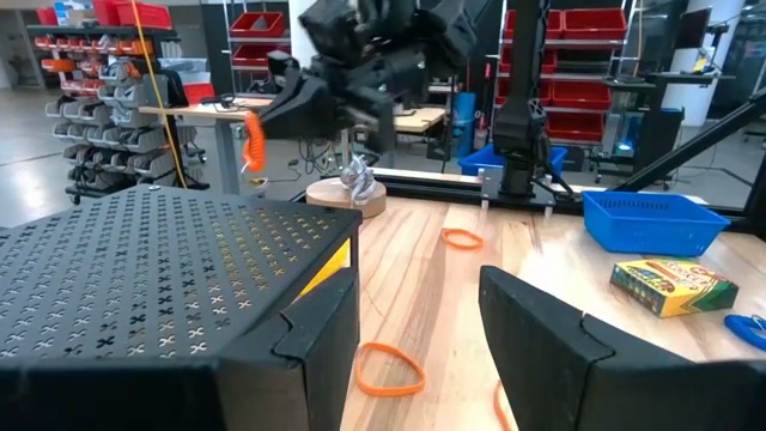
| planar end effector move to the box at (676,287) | 296 mm right, 151 mm down |
